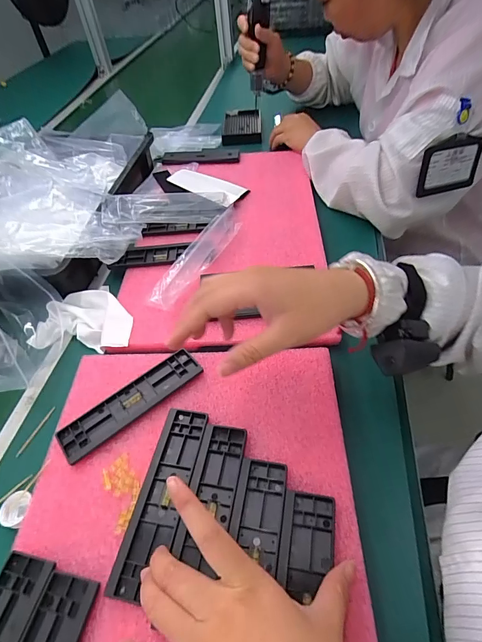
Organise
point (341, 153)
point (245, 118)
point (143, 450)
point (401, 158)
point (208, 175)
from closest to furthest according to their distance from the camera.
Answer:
point (143, 450) → point (401, 158) → point (341, 153) → point (208, 175) → point (245, 118)

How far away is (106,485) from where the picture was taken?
0.336 meters

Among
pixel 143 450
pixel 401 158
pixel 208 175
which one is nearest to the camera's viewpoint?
pixel 143 450

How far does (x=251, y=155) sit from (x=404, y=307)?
1.790ft

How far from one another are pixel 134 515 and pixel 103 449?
7.6cm

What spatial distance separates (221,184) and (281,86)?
344 mm

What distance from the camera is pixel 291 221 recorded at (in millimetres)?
581

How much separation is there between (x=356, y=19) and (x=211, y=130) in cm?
36.8

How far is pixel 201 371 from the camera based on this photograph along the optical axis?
0.406 meters

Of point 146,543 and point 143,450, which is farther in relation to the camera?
point 143,450

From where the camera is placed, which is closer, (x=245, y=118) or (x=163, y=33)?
(x=245, y=118)

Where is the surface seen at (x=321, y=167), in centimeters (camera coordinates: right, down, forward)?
(14.0, -26.5, 62.0)

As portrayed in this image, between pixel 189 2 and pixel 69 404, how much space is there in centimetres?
215.7

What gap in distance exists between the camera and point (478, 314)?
35.2 cm

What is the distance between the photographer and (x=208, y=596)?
0.226 meters

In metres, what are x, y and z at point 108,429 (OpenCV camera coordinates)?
(-0.136, 0.112, 0.368)

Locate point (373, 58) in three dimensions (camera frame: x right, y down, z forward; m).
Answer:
(0.266, -0.529, 0.725)

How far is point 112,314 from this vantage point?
1.586ft

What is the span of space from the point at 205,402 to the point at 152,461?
7.8 centimetres

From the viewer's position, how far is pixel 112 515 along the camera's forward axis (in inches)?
12.58

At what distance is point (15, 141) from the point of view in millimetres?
768

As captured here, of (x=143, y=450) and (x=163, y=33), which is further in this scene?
(x=163, y=33)

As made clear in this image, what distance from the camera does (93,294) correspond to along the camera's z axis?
1.675ft
